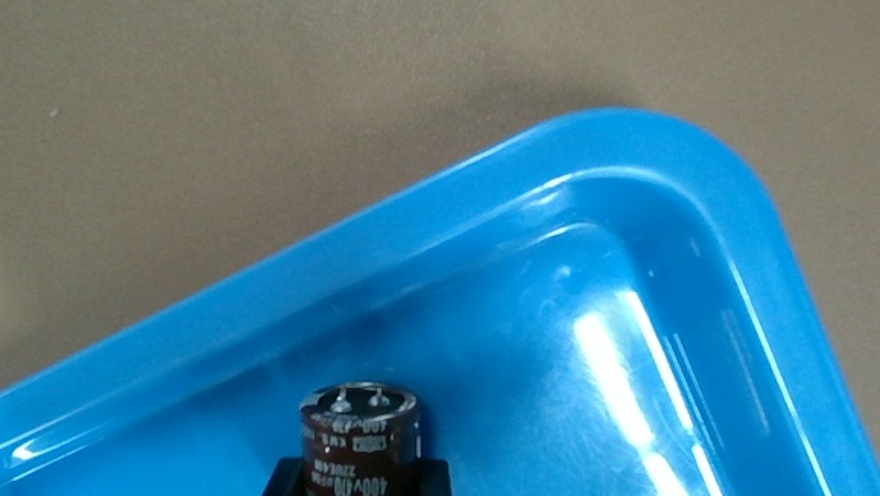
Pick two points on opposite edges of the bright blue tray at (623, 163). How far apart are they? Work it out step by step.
Real size ≈ 17.7 cm
Opposite edges: (32, 378), (841, 380)
Size in pixels = √((841 − 32)² + (380 − 378)²) = 809 px
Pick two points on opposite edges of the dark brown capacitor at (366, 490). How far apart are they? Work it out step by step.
Real size ≈ 2.8 cm
Opposite edges: (306, 493), (418, 488)
Size in pixels = √((418 − 306)² + (493 − 488)²) = 112 px
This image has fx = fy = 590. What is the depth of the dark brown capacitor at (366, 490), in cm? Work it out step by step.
Depth = focal length × real size / size in pixels = 590 × 2.8 / 112 = 14.8 cm
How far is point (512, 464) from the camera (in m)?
0.160
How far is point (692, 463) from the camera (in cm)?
15.5
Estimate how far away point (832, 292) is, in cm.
14.6
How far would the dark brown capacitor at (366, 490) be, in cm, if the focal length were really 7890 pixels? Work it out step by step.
Depth = focal length × real size / size in pixels = 7890 × 2.8 / 112 = 197.2 cm
